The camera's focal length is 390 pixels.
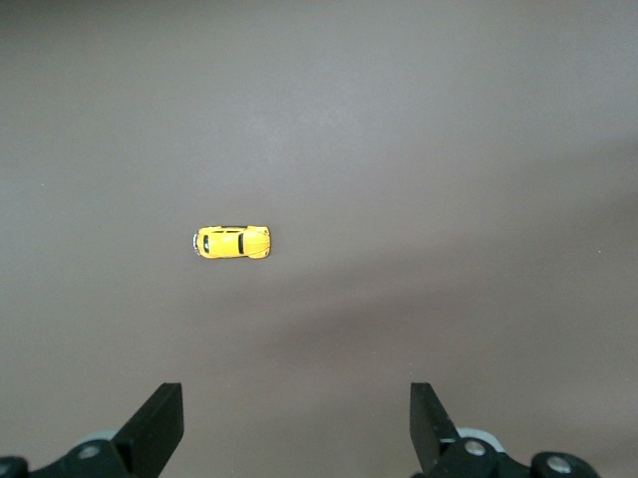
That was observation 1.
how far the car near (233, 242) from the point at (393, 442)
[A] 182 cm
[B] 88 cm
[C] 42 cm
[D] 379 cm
[C]
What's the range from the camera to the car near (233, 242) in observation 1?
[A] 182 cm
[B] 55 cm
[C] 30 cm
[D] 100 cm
[B]
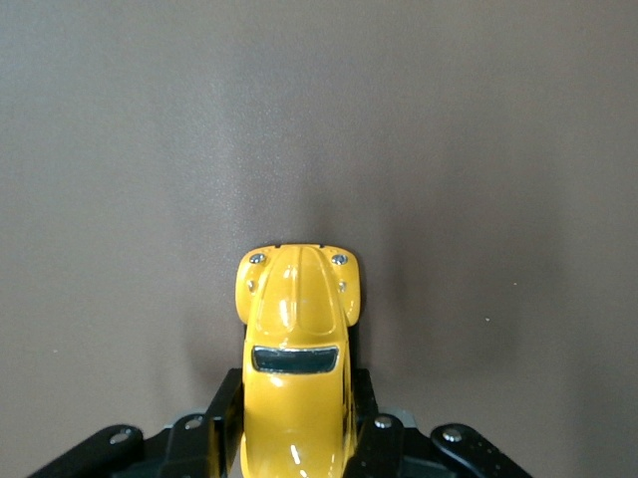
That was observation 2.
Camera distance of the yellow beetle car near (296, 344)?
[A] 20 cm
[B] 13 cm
[B]
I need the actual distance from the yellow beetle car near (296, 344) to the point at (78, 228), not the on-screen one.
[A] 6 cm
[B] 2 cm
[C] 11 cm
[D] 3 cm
[C]
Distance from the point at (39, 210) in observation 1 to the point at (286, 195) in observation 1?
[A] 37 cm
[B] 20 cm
[A]
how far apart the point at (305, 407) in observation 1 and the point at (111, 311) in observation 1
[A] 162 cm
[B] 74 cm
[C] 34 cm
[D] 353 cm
[C]
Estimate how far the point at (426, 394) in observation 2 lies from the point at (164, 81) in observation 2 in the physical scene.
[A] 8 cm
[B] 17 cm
[B]
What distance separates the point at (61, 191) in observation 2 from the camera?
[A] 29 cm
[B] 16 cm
[B]
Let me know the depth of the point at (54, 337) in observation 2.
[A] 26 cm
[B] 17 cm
[B]
